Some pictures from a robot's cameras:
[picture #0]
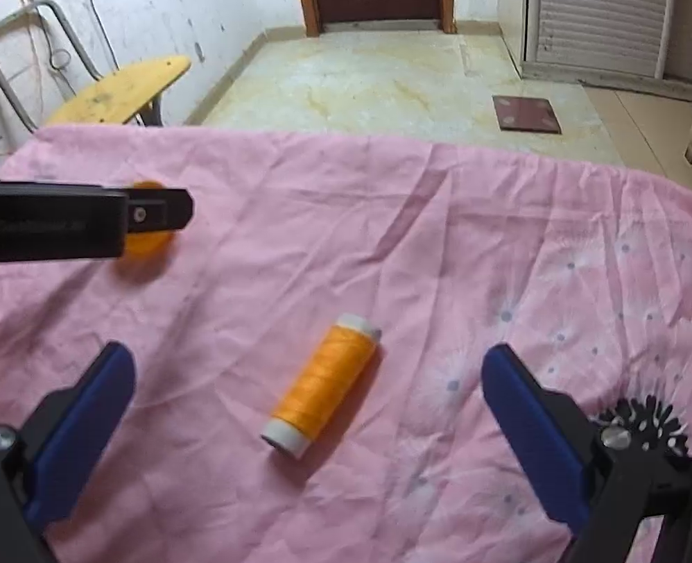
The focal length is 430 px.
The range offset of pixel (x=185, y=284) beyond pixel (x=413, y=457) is 6 cm.
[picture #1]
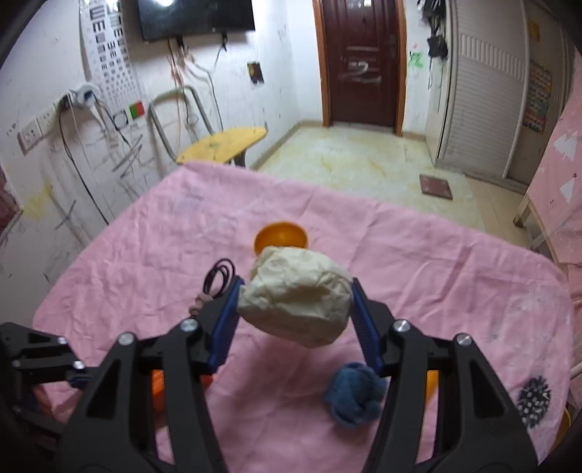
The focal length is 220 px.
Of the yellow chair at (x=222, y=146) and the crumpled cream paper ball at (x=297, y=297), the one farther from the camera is the yellow chair.
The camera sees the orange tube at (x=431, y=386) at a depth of 9 cm.
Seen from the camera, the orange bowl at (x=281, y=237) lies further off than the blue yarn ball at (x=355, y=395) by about 9 cm.
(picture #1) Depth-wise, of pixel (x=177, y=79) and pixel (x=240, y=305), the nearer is pixel (x=240, y=305).
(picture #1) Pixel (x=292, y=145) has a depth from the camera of 208 cm.
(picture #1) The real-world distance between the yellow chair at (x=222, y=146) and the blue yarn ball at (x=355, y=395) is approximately 98 cm.
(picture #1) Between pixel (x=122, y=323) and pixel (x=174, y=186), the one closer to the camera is pixel (x=122, y=323).
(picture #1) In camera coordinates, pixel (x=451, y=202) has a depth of 129 cm.
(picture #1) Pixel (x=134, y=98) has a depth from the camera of 65 cm.
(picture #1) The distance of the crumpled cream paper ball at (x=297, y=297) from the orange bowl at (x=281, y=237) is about 9 cm.
